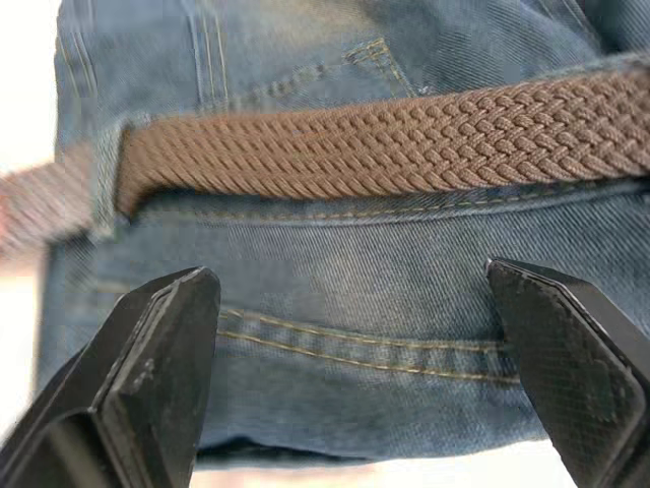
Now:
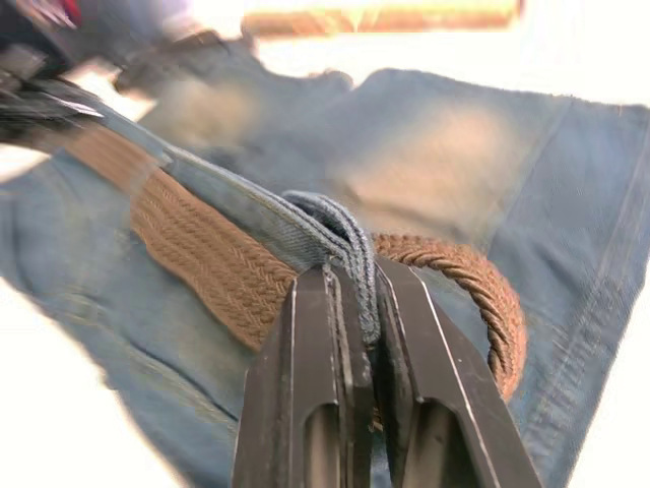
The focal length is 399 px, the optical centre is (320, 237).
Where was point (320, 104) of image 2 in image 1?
out of view
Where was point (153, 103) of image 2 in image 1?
out of view
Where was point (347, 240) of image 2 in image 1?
moved
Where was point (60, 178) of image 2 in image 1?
out of view
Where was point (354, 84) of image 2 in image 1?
out of view
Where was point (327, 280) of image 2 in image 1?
moved
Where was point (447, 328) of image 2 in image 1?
on the gripper
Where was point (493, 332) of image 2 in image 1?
on the gripper
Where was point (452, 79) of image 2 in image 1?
out of view
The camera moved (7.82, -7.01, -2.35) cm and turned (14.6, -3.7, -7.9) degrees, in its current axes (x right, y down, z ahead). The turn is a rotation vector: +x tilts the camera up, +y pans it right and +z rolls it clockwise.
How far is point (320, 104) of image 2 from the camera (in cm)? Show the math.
In image 1: out of view, so can't triangulate
Estimated depth ≈ 29.8 cm
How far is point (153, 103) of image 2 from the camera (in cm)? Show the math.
In image 1: out of view, so can't triangulate
Estimated depth ≈ 33.9 cm
